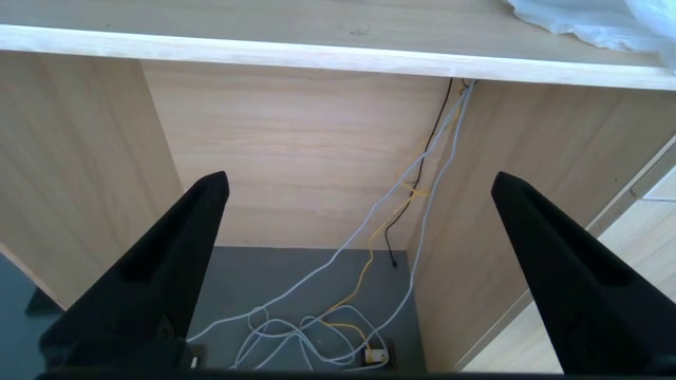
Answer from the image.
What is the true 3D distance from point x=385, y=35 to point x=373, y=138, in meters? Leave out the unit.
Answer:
0.617
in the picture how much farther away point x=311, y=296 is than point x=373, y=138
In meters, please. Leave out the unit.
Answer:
0.216
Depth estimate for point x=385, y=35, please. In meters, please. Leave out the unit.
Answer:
0.255
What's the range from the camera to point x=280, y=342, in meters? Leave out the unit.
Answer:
1.001
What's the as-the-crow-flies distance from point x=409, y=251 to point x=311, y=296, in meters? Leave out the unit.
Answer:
0.345
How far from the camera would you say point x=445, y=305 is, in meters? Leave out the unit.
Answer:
0.872
